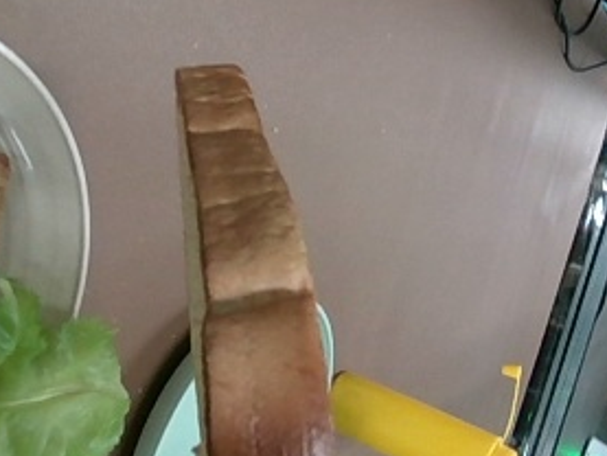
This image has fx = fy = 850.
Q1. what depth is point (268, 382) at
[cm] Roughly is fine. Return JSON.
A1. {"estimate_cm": 13}

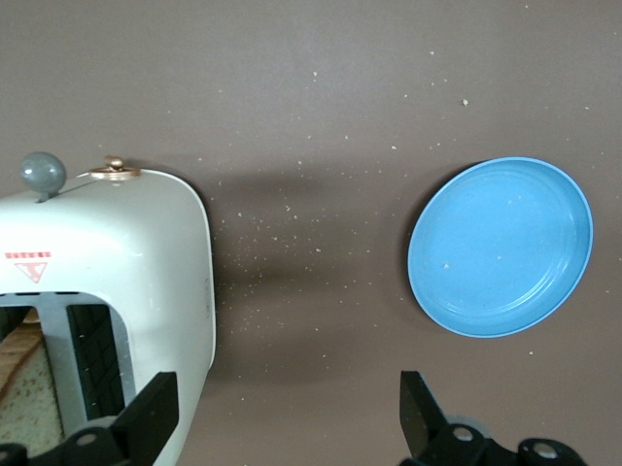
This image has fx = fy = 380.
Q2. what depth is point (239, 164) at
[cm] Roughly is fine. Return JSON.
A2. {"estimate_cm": 36}

